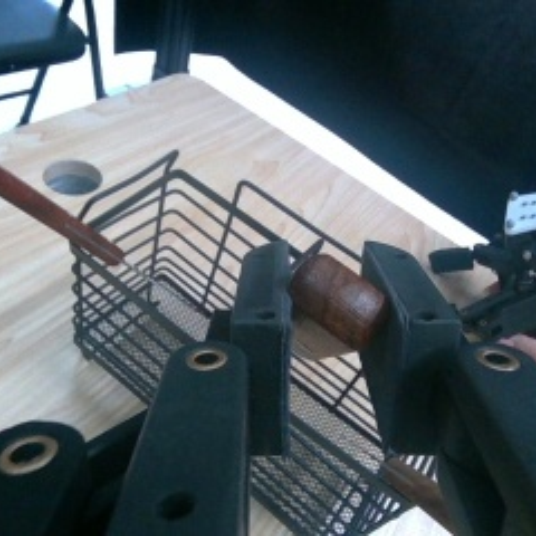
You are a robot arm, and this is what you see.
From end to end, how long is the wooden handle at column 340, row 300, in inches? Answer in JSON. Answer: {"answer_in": 0.7}
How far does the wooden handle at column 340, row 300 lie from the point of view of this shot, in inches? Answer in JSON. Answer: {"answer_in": 3.6}
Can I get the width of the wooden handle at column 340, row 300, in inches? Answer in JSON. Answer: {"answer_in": 0.5}
